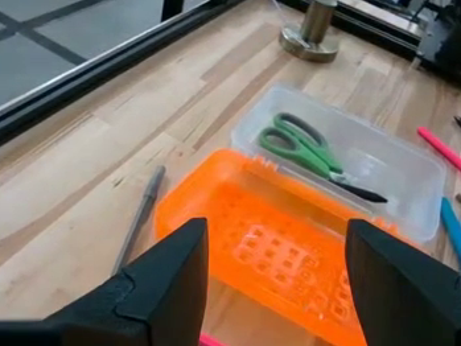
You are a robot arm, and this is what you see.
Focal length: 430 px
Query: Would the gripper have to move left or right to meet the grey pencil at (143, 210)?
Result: left
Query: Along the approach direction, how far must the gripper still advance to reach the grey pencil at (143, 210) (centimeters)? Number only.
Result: 24.5
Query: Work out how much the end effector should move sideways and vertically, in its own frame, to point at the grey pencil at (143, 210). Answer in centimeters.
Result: 10.0 to the left, 10.9 down
